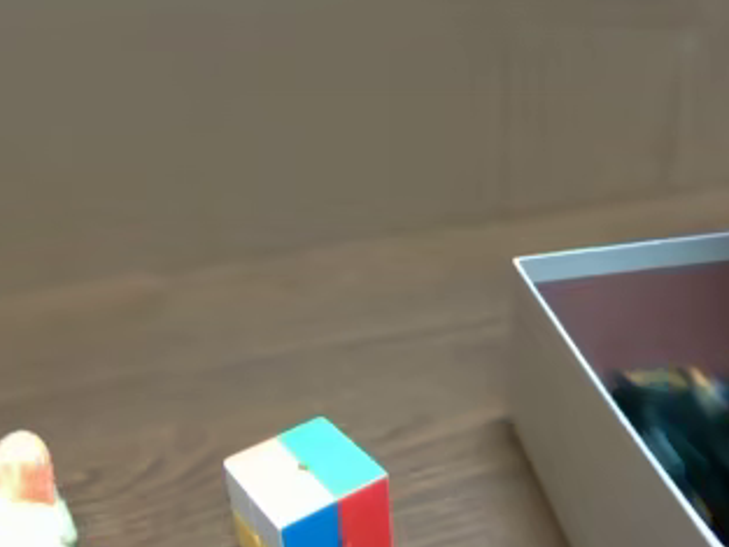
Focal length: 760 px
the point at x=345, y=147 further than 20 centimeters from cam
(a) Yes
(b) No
a
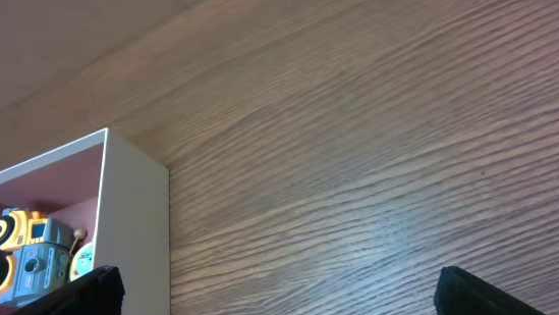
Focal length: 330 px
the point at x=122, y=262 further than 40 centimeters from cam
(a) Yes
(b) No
b
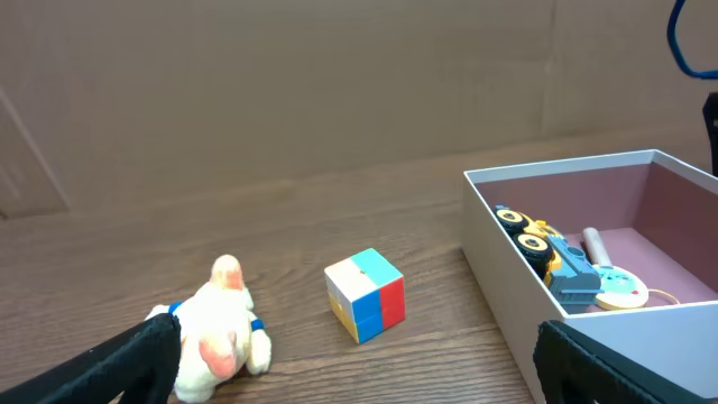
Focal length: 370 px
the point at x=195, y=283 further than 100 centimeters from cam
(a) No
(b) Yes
a
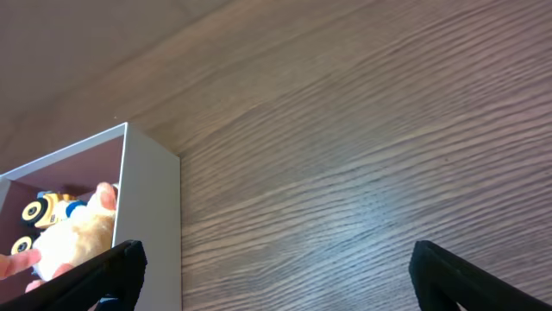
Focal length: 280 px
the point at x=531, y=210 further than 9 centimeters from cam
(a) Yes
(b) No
a
